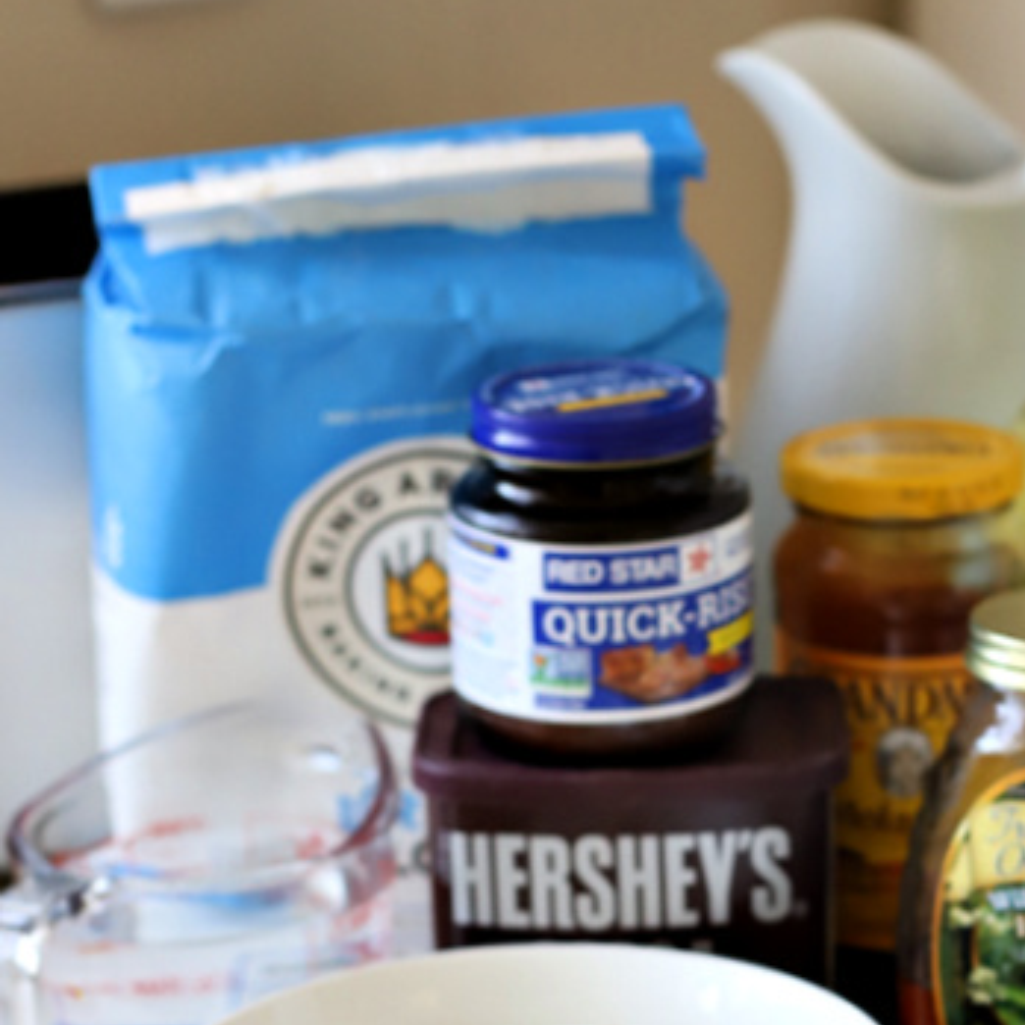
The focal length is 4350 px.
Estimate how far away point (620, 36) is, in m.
1.328
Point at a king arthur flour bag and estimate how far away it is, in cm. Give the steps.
Position in the image: (346, 384)
Edges: (98, 696), (664, 107)
Size in pixels = √((664 − 98)² + (696 − 107)²) = 817 px
True size ≈ 20.0 cm
Distance from the camera = focal length × true size ÷ size in pixels = 4350 × 20.0 ÷ 817 = 106.5 cm
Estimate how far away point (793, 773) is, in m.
0.985
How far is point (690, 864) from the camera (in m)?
0.991
